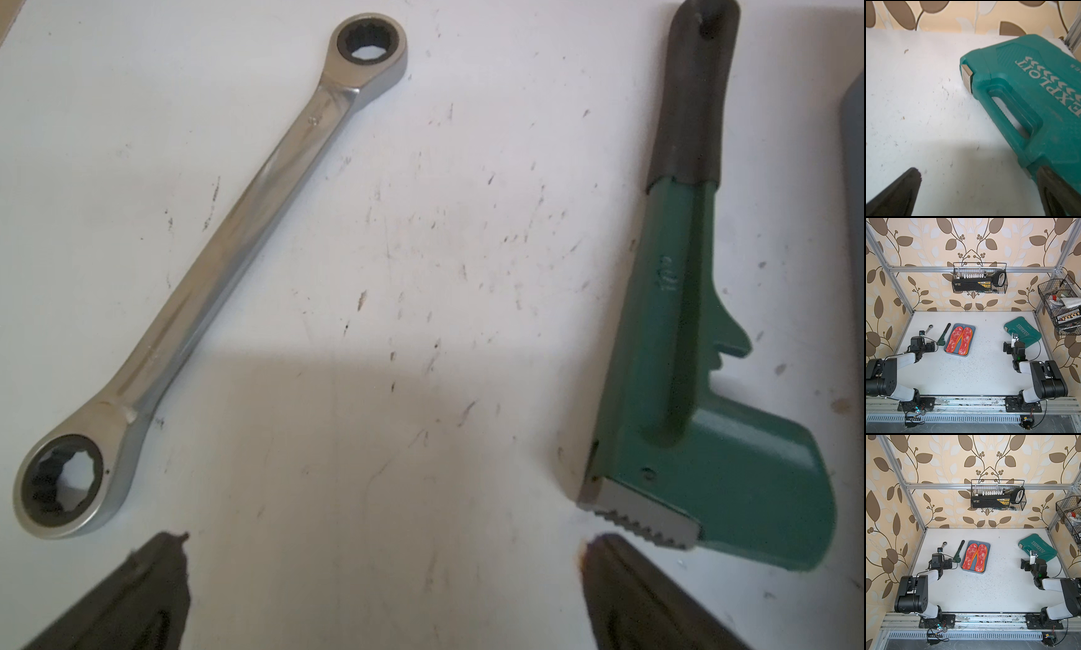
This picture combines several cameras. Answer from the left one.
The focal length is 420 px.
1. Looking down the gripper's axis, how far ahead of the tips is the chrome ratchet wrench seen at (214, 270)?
90 mm
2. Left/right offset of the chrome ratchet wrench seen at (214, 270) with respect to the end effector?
Left: 68 mm
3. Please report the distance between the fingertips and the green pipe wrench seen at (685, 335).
114 mm
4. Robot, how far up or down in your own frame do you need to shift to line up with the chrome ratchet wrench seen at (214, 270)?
Up: 30 mm
